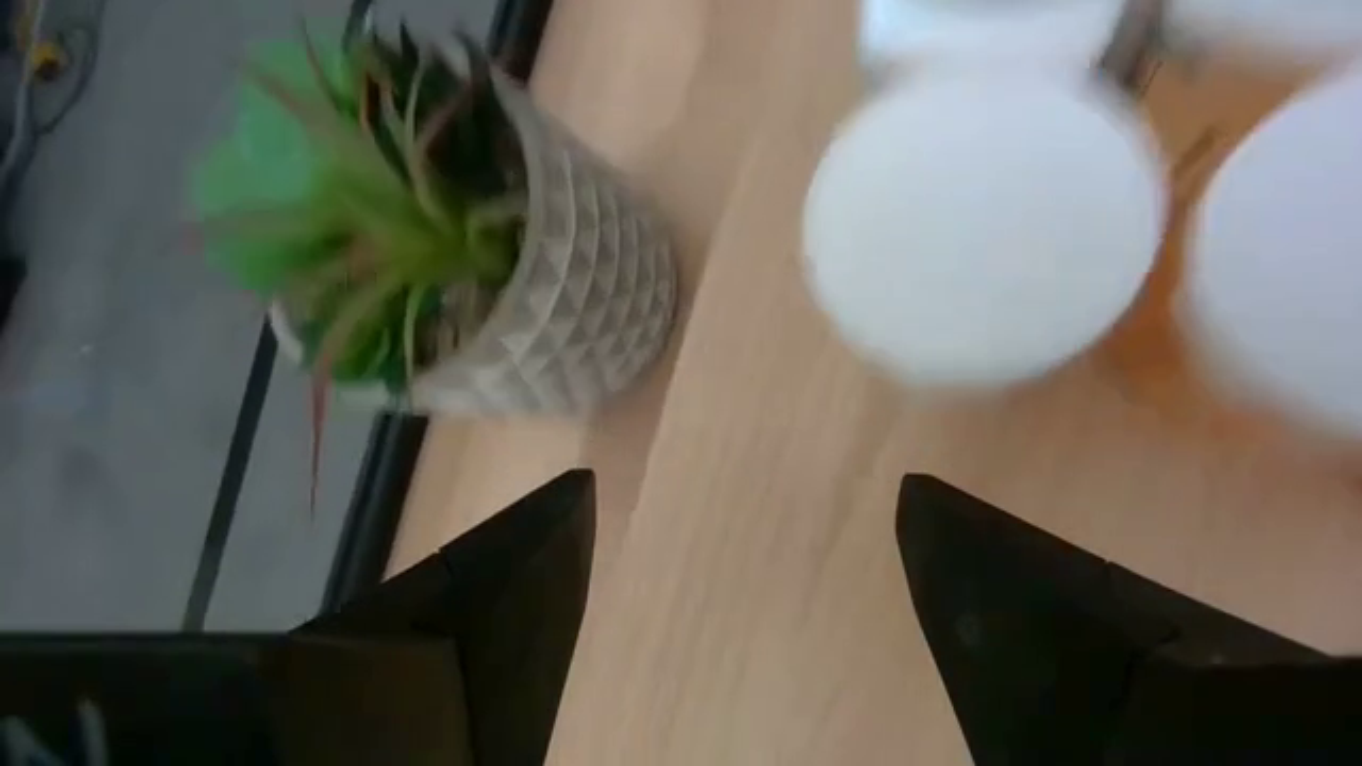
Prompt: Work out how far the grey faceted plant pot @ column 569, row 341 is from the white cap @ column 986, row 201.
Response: 18.6 centimetres

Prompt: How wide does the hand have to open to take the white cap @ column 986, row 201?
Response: Just about 4.4 centimetres.

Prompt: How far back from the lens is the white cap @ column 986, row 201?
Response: 9.1 centimetres or so.

